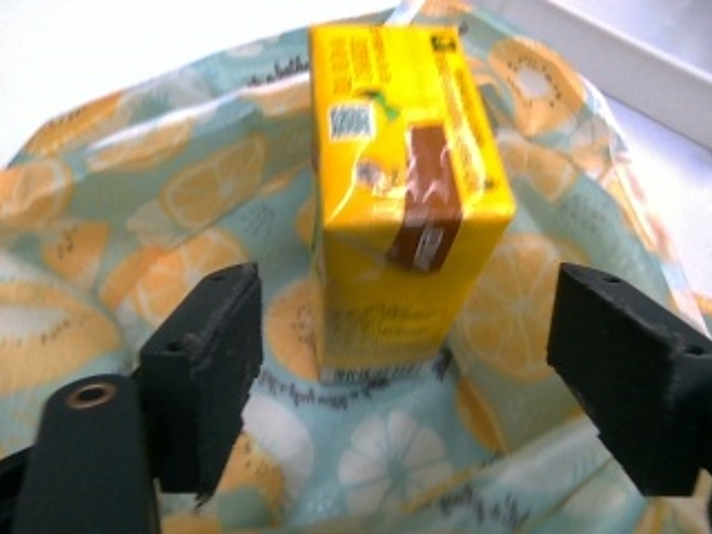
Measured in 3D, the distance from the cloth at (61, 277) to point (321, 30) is 12 cm.
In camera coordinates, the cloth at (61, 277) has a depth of 17 cm.
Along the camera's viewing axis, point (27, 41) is 26 cm out.
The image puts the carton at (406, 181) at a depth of 10 cm.
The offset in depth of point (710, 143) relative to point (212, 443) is 18 cm.
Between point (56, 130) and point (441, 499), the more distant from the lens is point (56, 130).
